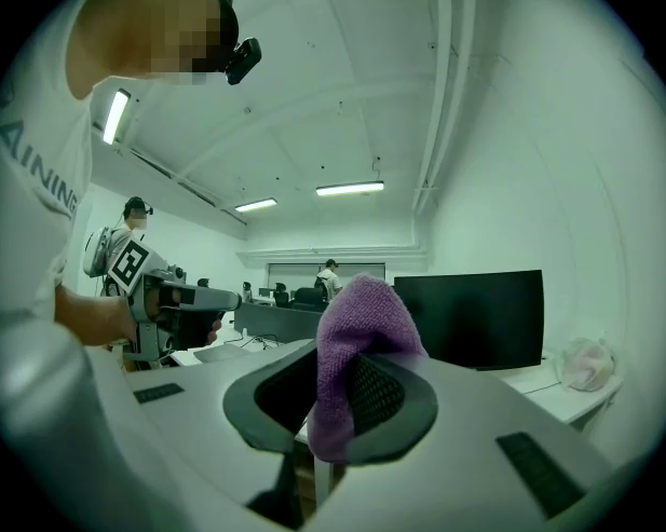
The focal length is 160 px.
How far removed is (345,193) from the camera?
3.692 m

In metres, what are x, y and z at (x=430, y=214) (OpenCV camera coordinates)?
(2.288, -1.213, 3.398)

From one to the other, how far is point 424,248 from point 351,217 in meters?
2.026

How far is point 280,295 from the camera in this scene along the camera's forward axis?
134.89 inches

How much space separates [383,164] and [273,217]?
149.43 inches

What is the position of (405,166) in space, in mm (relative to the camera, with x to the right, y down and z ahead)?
(1388, -1901, 2674)

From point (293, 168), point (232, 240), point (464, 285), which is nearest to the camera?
point (464, 285)

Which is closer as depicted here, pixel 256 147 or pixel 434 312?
pixel 434 312

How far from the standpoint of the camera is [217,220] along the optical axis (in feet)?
14.278

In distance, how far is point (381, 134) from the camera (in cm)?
207.8

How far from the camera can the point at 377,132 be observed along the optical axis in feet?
6.733

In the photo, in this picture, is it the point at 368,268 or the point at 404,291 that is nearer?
the point at 404,291

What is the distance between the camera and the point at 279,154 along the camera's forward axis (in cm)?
263.2

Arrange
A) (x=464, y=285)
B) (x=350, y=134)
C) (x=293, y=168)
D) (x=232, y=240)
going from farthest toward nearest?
(x=232, y=240) > (x=293, y=168) > (x=350, y=134) > (x=464, y=285)

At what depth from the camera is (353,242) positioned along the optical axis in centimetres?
414.3

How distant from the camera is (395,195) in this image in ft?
11.463

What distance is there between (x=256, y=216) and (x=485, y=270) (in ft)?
19.576

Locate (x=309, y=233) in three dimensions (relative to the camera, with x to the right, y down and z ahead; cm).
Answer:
(-68.1, -92.8, 457.4)

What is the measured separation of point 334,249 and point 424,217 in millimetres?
2389

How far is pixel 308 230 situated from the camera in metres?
4.599

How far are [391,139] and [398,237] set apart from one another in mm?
2233

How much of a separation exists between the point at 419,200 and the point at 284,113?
289.5 cm
